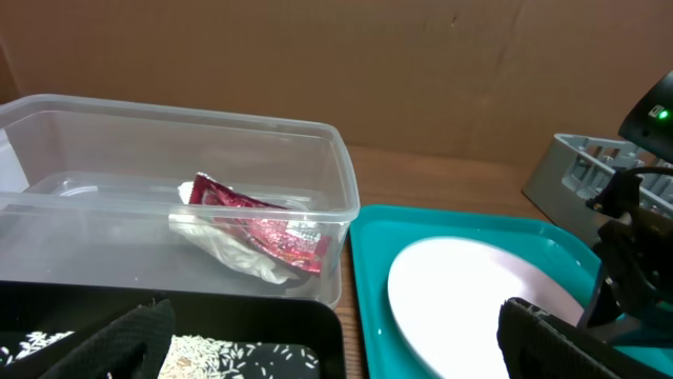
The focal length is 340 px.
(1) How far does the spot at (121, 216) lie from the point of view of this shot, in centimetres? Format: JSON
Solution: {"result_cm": 22.0}
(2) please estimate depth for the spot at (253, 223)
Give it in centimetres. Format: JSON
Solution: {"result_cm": 23.5}
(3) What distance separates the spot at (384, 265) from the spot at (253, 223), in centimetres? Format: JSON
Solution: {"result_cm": 17.5}
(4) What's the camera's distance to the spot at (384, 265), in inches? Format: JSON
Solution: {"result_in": 14.2}
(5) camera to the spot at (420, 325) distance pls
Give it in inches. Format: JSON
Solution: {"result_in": 11.3}
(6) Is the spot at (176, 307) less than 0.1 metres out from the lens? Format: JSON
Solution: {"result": false}
